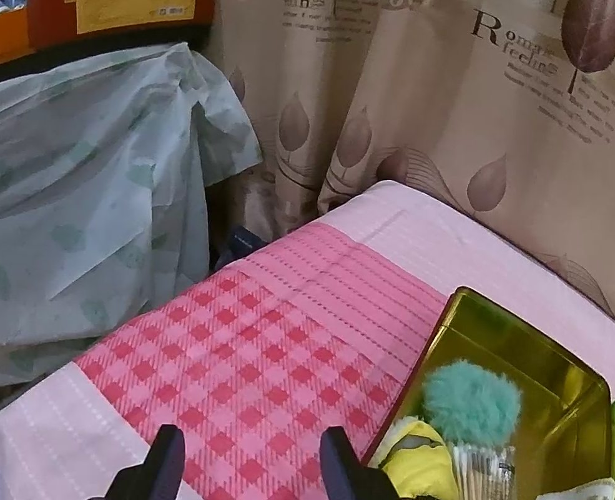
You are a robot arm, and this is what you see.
How far back from the lens is the curtain near (507,119) (centimetres)? Leave out the unit.
Answer: 46.5
Which one is less deep in the scene, the pink checked cloth near (245,363) or the point at (455,269)?
Answer: pink checked cloth near (245,363)
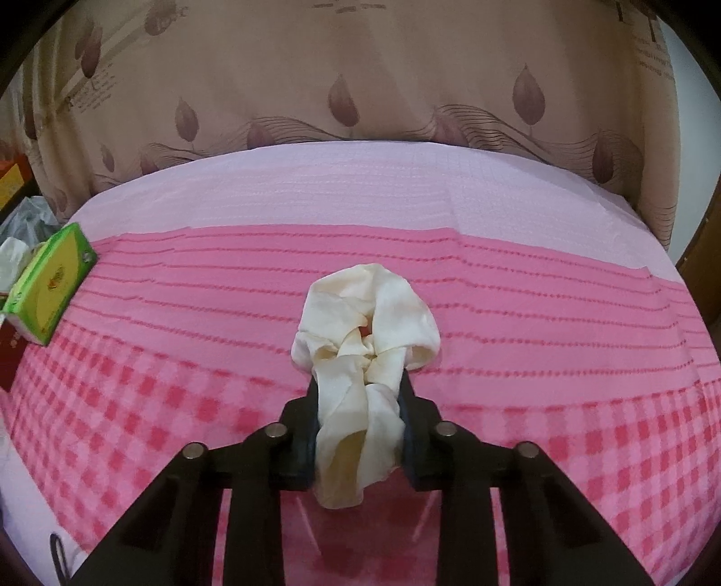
How far back from the lens is the cream satin scrunchie near (363,343) (centimetres)? Leave out the unit.
Answer: 12.2
Which one is less deep in the scene, the point at (233,197) or the pink checked bedspread near (541,343)?
Answer: pink checked bedspread near (541,343)
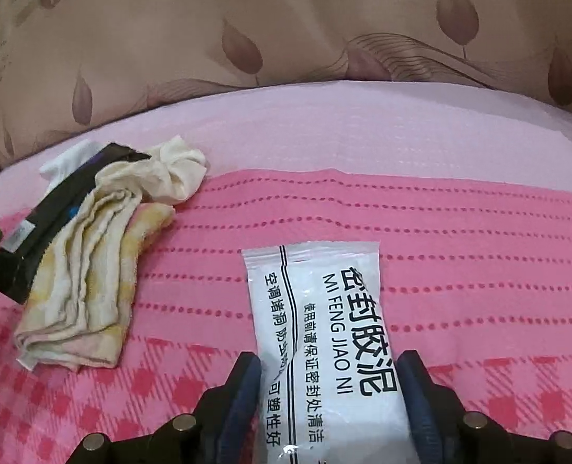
How far back from the lens is the point at (161,338) (centimetres)? Leave out the unit.
Answer: 14.0
Which one is less deep in the scene, the white sealing-putty packet near (330,372) or the point at (444,244)?
Answer: white sealing-putty packet near (330,372)
